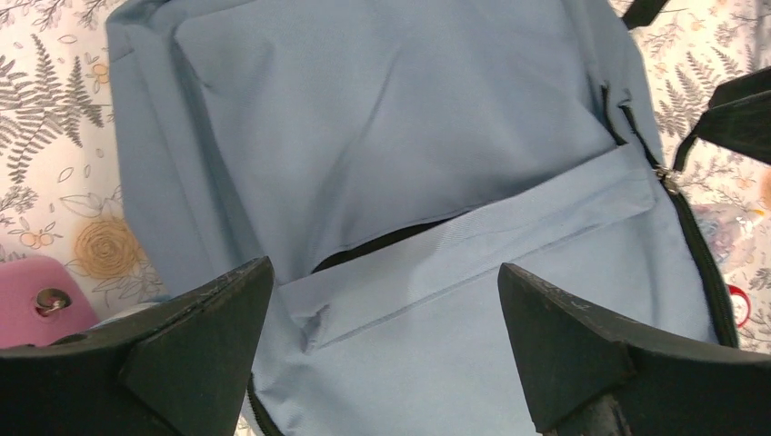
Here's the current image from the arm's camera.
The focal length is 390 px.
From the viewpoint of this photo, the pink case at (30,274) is 23.7 centimeters away.
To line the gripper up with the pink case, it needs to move 21.6 centimeters left.
